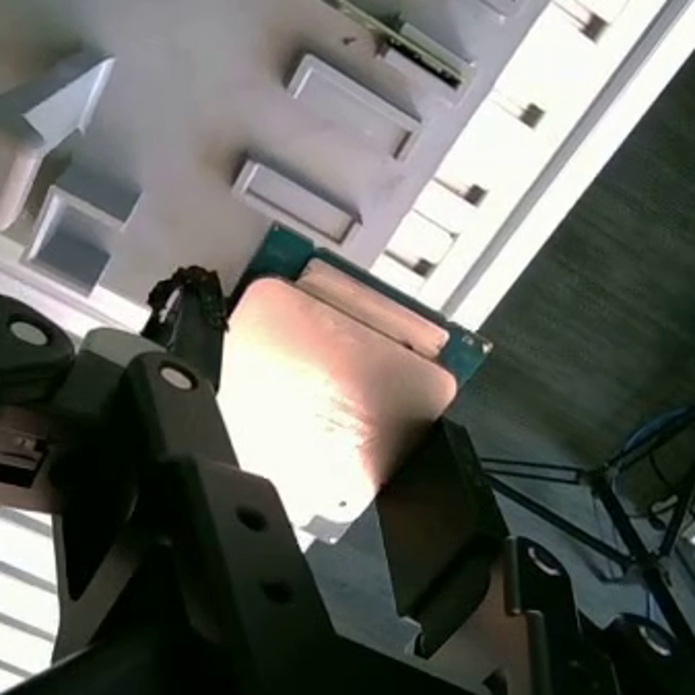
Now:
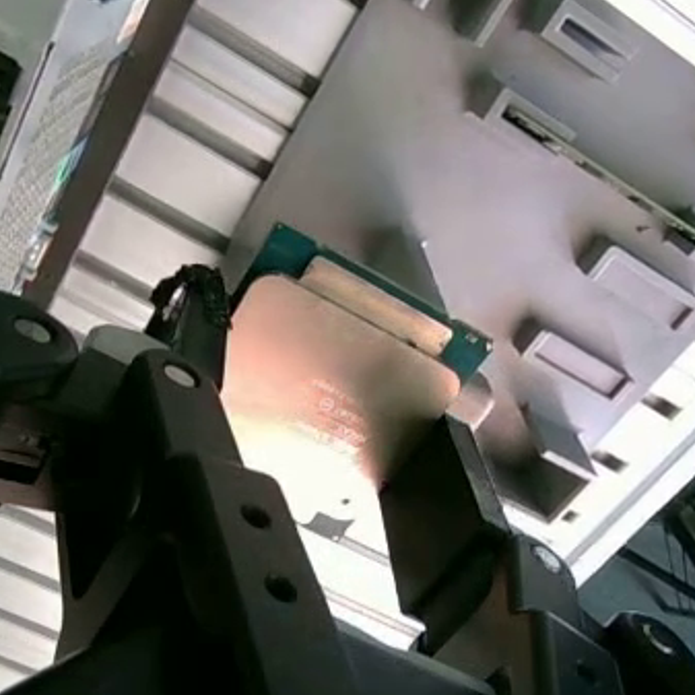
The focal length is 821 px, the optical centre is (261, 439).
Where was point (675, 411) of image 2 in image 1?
[432, 270]
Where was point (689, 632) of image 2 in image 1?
[626, 602]
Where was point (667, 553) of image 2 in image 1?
[595, 519]
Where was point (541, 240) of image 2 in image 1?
[239, 56]
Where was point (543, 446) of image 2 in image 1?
hidden
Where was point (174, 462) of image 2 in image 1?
on the gripper
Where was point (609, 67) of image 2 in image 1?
out of view
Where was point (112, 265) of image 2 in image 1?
out of view
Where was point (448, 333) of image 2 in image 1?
moved
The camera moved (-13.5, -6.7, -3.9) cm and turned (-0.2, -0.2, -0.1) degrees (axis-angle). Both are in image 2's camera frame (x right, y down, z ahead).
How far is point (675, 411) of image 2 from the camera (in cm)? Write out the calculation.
Same point in image 1: (432, 270)
Lens distortion: small
Without the rotation = (432, 270) rotated by (0.2, 0.2, 0.1) degrees = (435, 267)
Parallax in x = 435 - 675 = -240 px
Pixels from centre = 435 - 261 = 174 px
Depth = (focal length * move right - pixels from centre * move ahead) / parallax = (821 * (-13.5) - 174 * (-3.9)) / (-240) = (-11083.5 - (-678.6)) / (-240) = -10404.9 / (-240) = 43.4 cm
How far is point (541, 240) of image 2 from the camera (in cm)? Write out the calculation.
Same point in image 1: (239, 56)
Lens distortion: small
Without the rotation = (239, 56) rotated by (0.2, 0.2, 0.1) degrees = (243, 53)
Parallax in x = 243 - 541 = -298 px
Pixels from centre = 243 - 261 = -18 px
Depth = (focal length * move right - pixels from centre * move ahead) / parallax = (821 * (-13.5) - (-18) * (-3.9)) / (-298) = (-11083.5 - 70.2) / (-298) = -11153.7 / (-298) = 37.4 cm
